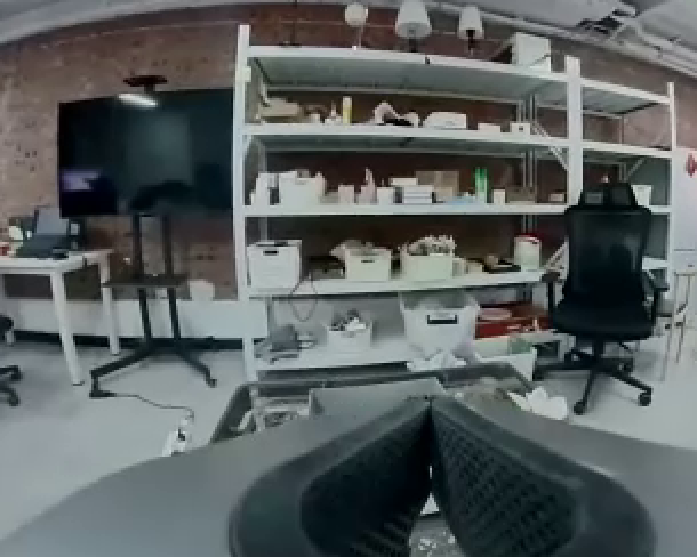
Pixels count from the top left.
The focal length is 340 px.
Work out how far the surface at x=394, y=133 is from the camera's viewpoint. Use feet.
5.5 ft
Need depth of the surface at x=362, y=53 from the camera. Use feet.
5.2 ft
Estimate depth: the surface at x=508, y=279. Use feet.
6.2 ft
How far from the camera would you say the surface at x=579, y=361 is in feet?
5.5 ft
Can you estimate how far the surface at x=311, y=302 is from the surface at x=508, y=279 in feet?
4.3 ft
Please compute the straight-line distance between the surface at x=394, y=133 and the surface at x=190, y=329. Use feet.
6.4 ft
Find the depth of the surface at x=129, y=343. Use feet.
8.2 ft
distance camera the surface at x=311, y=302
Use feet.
7.9 ft
